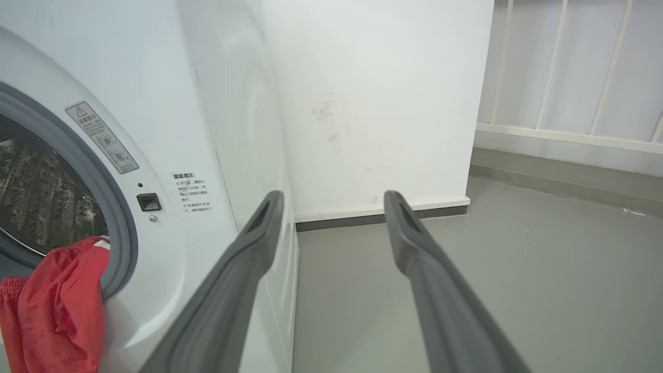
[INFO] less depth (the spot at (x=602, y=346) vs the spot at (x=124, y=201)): spot at (x=124, y=201)
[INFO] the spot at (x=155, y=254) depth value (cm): 34
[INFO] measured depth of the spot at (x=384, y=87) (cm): 83
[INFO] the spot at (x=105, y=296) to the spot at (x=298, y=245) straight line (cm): 60
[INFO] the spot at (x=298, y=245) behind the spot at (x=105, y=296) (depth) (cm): 56
